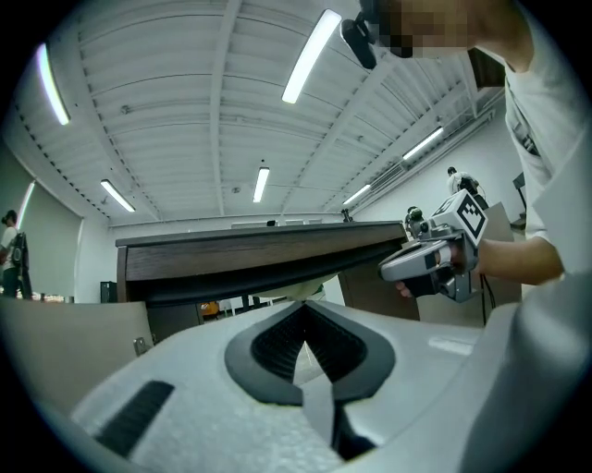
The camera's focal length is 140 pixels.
[INFO] depth to pixel (337, 253): 0.3 metres
[INFO] pixel (407, 189) distance from viewpoint: 3.7 metres
[INFO] pixel (197, 200) z-depth: 3.1 metres
[INFO] pixel (414, 187) observed depth: 3.5 metres
[INFO] pixel (370, 247) camera distance: 0.4 metres
[INFO] pixel (409, 142) depth (from camera): 2.6 metres
[INFO] spatial distance pixel (409, 142) to pixel (337, 253): 4.3 metres
[INFO] distance from pixel (414, 187) to pixel (284, 285): 5.1 metres
